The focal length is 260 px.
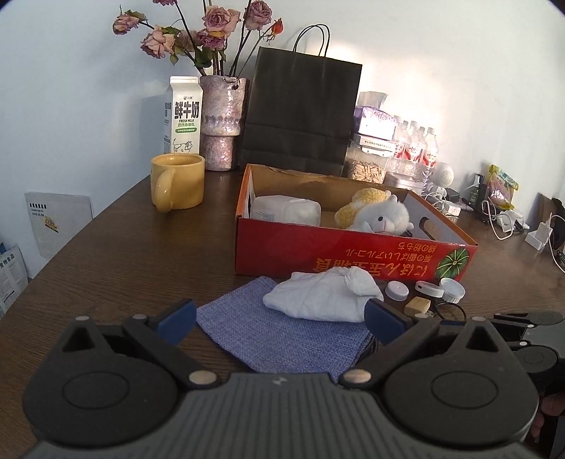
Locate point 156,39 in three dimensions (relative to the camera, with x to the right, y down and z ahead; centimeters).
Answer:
(-24.6, -39.0, 37.0)

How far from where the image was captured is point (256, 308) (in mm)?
243

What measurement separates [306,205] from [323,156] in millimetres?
307

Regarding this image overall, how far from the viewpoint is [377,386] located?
58 mm

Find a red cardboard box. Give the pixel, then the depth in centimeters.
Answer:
[353, 256], 28.2 centimeters

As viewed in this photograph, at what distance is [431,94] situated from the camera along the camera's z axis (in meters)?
0.63

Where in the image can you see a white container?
[286,212]

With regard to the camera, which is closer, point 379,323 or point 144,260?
point 379,323

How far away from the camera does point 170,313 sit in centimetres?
10.5

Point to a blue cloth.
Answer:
[282,328]

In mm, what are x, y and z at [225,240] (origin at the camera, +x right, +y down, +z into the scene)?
(-75, 6, 355)

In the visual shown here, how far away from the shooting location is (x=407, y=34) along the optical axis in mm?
545

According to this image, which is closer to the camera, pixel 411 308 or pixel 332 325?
pixel 332 325

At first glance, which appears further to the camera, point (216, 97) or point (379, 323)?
point (216, 97)

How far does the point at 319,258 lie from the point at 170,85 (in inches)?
19.60

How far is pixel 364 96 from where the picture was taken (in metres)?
0.61

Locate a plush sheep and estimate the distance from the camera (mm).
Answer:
(383, 217), 315 mm

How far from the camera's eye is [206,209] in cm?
43.3

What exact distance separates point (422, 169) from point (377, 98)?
28.3 centimetres

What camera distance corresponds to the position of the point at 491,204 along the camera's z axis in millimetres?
737

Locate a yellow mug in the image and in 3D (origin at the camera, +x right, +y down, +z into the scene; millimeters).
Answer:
[177, 184], at (-163, -81, 387)

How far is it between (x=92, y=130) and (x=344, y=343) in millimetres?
920

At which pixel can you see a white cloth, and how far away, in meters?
(325, 295), 0.207 meters
